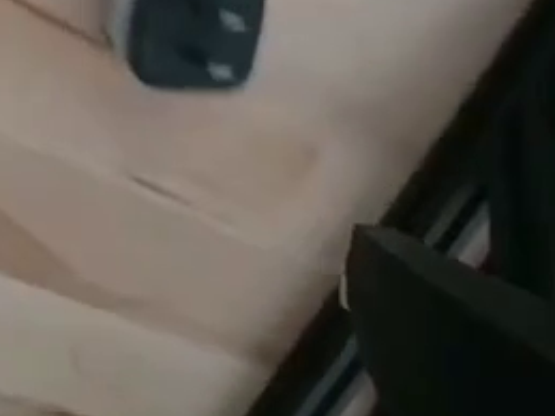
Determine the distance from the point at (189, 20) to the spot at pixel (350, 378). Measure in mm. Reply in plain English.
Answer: Straight-line distance, the point at (189, 20) to the spot at pixel (350, 378): 149 millimetres.
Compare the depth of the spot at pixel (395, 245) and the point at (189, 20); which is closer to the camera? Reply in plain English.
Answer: Measured from the camera, the closer of the spot at pixel (395, 245) and the point at (189, 20) is the spot at pixel (395, 245).
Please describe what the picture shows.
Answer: A blurry view shows a pale wooden surface with a small black object bearing two light marks near the top, and dark gripper parts at the right.
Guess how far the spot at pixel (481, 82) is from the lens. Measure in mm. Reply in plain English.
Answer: The camera sees the spot at pixel (481, 82) at a depth of 254 millimetres.
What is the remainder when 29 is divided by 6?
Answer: Five
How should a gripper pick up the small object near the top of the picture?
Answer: It should close gently on opposite sides of the object and then lift it straight off the surface.
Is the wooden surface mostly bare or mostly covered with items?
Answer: Mostly bare
